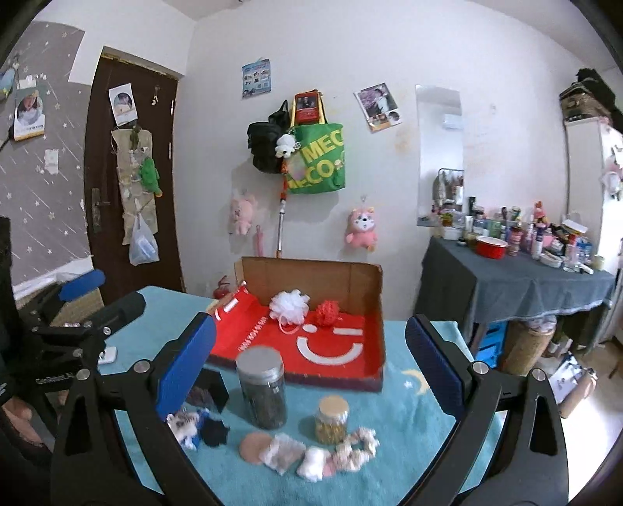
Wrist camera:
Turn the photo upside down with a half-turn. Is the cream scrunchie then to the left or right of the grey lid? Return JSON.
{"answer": "left"}
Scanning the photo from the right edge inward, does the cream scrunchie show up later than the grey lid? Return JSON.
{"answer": "no"}
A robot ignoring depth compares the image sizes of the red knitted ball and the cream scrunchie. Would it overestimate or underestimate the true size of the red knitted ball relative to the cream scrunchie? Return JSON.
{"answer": "underestimate"}
